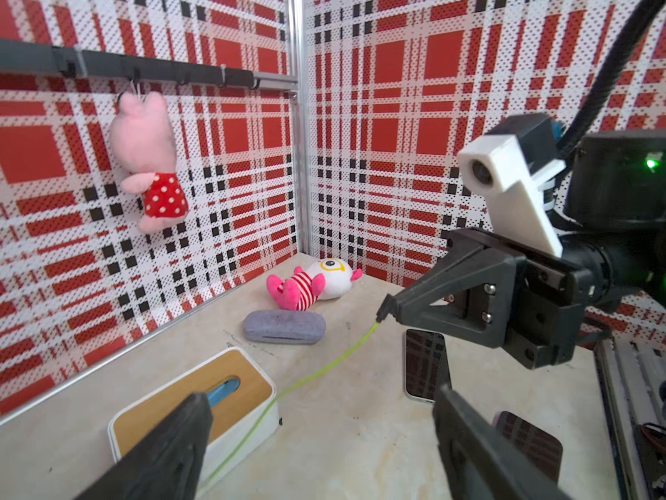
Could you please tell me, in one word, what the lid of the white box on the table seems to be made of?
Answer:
Wood
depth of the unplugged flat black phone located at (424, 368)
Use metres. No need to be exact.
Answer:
0.48
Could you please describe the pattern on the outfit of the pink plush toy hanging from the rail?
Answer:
The hanging plush toy's red outfit is covered in white polka dots.
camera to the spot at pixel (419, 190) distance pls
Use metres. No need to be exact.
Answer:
0.68
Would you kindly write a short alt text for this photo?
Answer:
A black robot gripper holds a thin yellow-green cord over a table with phones, plush toys and a white box.
